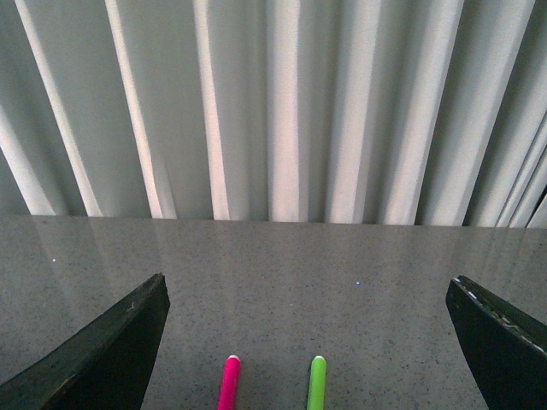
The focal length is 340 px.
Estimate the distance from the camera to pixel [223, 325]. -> About 44 centimeters.
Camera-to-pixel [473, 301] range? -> About 9 centimeters.
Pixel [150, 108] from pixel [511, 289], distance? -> About 63 centimeters.
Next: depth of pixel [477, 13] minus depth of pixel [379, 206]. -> About -19 centimeters.
